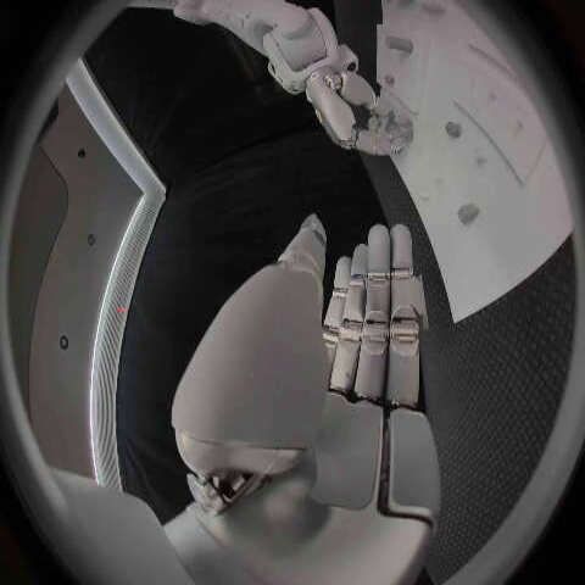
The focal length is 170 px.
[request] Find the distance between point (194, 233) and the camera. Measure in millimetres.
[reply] 985 mm
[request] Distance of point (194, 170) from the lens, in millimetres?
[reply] 1264 mm
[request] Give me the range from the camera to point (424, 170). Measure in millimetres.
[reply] 198 mm
